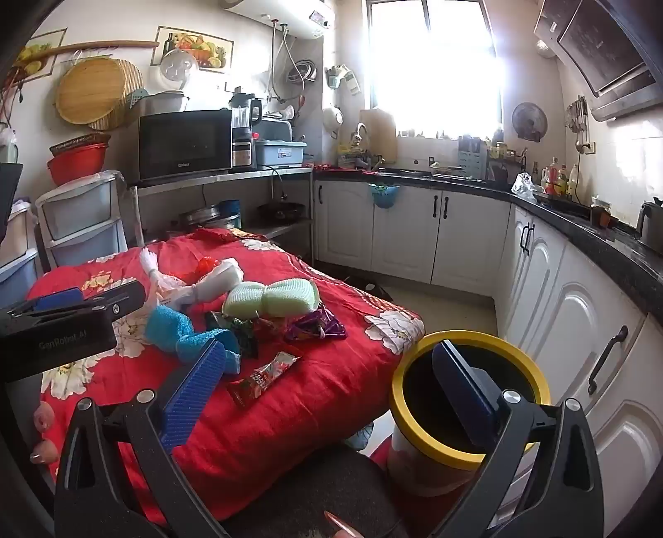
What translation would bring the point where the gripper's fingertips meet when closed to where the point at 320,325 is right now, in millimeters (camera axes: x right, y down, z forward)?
(-13, 33, 197)

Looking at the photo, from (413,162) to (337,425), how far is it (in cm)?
196.7

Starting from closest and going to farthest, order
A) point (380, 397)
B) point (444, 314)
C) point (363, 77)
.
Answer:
point (380, 397) < point (444, 314) < point (363, 77)

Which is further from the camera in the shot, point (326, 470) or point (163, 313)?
point (163, 313)

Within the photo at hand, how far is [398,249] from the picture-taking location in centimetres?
154.4

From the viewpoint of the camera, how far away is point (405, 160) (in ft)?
5.98

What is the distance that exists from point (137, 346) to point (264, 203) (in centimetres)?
164.6

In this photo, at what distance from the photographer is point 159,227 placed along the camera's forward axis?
1.12m

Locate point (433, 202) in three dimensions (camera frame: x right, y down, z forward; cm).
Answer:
(59.2, -39.8, 132.6)

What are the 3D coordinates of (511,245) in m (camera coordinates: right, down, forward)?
(0.932, -0.138, 1.059)

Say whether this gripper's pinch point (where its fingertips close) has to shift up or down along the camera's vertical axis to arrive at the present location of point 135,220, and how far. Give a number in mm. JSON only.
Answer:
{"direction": "up", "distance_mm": 223}

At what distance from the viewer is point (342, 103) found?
1.84m

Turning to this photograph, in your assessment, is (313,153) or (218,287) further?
(313,153)

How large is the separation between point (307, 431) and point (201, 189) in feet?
4.81

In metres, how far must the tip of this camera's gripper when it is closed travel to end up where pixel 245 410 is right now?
0.16

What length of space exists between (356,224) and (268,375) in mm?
1450

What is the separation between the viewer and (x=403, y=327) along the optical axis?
0.37 m

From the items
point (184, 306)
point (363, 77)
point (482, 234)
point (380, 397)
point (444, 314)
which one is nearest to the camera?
point (380, 397)

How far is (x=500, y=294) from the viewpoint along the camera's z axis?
1141 millimetres

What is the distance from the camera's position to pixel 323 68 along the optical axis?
153.3 cm

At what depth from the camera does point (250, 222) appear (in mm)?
1603

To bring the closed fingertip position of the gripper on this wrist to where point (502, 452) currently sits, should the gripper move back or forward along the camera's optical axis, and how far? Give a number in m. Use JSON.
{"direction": "back", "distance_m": 0.087}

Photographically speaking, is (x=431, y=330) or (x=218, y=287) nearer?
(x=218, y=287)

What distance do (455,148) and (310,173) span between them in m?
1.11

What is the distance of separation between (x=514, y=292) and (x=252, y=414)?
43.48 inches

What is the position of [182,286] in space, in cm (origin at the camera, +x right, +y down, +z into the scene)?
(-25.3, 2.5, 38.7)

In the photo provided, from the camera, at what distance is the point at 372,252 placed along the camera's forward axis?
1.64 metres
